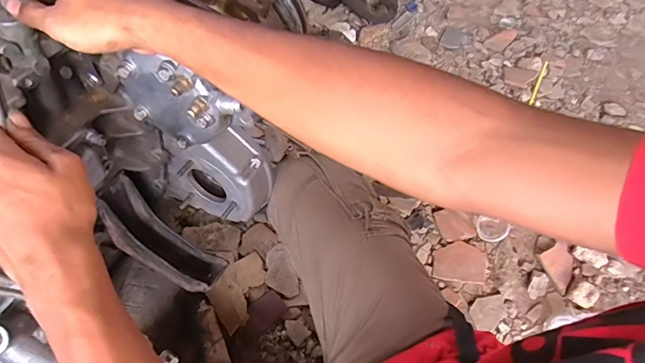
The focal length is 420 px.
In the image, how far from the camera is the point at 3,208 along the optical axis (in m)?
0.280

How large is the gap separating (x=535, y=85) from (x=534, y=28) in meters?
0.246

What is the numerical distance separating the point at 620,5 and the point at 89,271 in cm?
162.5

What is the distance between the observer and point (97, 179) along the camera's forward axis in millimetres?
507

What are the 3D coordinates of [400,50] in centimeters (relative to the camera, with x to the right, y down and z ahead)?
(21.5, -36.1, 115.3)

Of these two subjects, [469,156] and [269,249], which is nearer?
[469,156]

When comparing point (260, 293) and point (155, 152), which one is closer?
point (155, 152)

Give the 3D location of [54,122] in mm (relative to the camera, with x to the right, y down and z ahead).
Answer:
(-302, -67, 469)

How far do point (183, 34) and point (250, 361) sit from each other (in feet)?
2.027

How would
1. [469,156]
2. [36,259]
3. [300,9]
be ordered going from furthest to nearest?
[300,9] → [36,259] → [469,156]

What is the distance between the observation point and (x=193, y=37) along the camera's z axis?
0.976ft

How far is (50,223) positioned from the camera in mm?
281

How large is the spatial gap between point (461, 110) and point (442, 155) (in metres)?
0.028

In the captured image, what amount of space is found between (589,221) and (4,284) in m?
0.371

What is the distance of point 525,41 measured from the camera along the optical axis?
1.179 meters

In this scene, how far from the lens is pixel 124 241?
64.2cm

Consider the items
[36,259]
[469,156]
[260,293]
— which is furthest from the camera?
[260,293]

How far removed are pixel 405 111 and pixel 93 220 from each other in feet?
0.767

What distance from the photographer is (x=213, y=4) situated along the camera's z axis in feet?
1.404

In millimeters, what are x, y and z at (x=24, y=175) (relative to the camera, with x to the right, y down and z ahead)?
(-202, -4, 283)

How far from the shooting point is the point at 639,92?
113.5 centimetres

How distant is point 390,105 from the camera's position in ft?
0.834

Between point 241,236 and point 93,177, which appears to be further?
point 241,236
